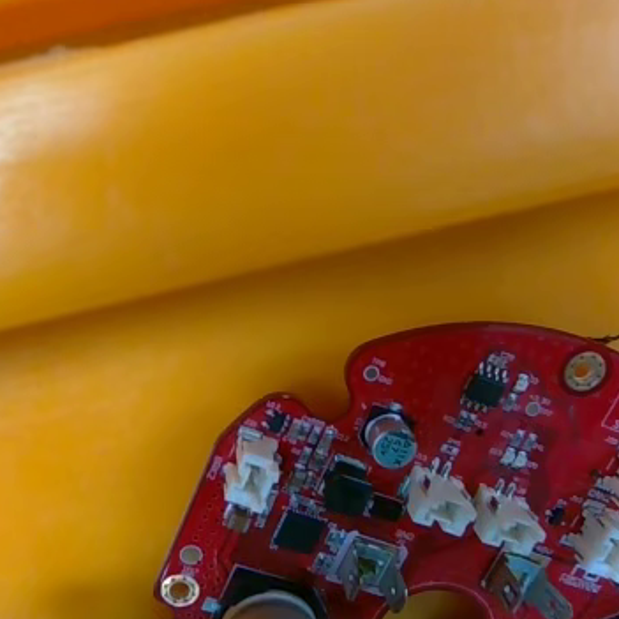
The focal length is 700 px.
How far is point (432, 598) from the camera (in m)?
0.118
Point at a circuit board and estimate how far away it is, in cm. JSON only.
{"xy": [538, 445], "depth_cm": 10.3}
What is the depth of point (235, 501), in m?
0.096
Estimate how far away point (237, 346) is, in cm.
11.0
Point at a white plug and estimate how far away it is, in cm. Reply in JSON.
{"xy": [253, 473], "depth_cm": 9.8}
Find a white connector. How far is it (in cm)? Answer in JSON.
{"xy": [429, 496], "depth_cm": 9.7}
